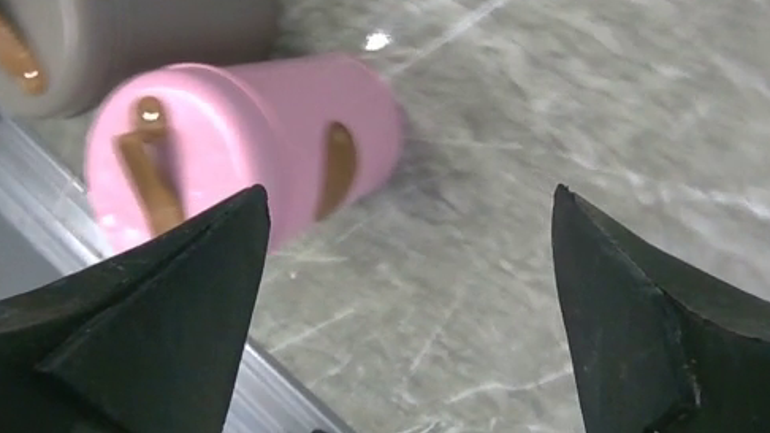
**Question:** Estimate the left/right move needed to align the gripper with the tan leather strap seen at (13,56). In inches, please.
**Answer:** left by 7.9 inches

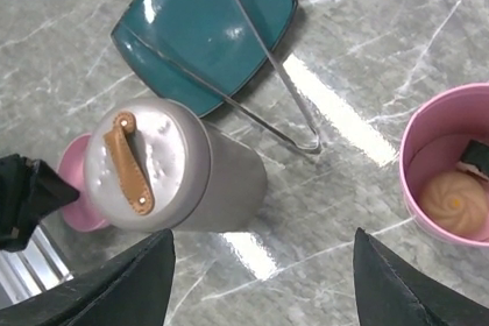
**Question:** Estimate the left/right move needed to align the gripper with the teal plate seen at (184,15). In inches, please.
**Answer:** left by 4.1 inches

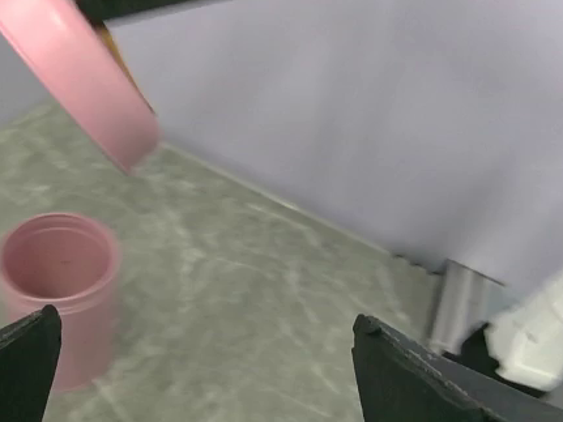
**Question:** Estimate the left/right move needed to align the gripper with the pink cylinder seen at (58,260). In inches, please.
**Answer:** left by 6.7 inches

